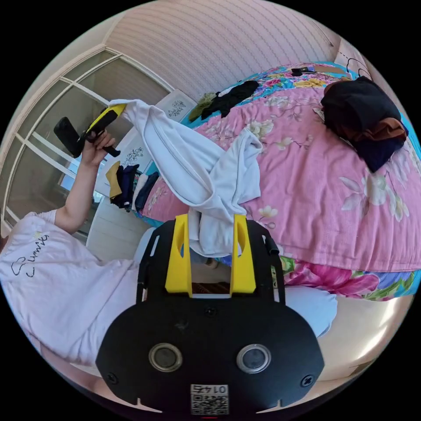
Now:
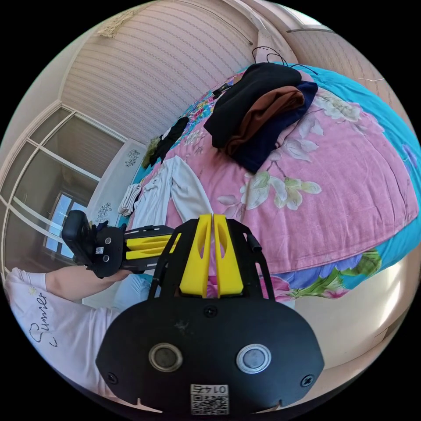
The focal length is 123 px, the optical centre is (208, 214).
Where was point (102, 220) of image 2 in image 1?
[131, 163]
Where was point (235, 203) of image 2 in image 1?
[359, 191]
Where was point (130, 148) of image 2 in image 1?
[175, 98]
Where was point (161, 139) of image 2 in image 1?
[218, 95]
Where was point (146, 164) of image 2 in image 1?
[194, 117]
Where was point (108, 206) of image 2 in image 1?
[140, 151]
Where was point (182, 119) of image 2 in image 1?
[251, 82]
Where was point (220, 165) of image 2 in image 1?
[335, 144]
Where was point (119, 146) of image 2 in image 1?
[164, 94]
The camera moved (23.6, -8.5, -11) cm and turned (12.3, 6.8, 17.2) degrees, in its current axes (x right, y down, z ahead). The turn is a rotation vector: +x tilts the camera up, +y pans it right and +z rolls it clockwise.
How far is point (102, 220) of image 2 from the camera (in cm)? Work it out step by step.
Match in image 1: (131, 163)
Lens distortion: too large to triangulate
Depth ≈ 137.7 cm
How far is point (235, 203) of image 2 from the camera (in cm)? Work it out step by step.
Match in image 1: (359, 191)
Lens distortion: too large to triangulate
Depth ≈ 31.6 cm
